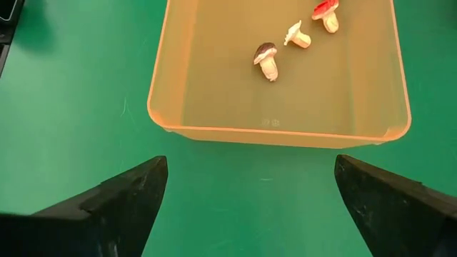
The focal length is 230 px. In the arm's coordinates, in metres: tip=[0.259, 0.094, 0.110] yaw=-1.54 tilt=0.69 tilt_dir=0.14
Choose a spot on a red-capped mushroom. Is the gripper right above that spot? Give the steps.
Red-capped mushroom: pixel (324, 10)
Going straight down, the gripper lands at: (249, 186)
Error right in the picture ≈ 0.085 m
Error up in the picture ≈ 0.180 m
Picture right, in the arm's axes = (cos(yaw), sin(yaw)) = (cos(-1.54), sin(-1.54)) = (0.031, -1.000)
Picture up, in the arm's axes = (-sin(yaw), cos(yaw)) = (1.000, 0.031)
Move = error right · picture right + error up · picture up = 0.085 · (0.031, -1.000) + 0.180 · (1.000, 0.031) = (0.183, -0.079) m
Goal = tip + move = (0.259, 0.094) + (0.183, -0.079) = (0.442, 0.015) m
Distance to move = √(0.183² + (-0.079)²) = 0.199 m
Lined up (within 0.02 m)? 0.199 ≥ 0.02, so no
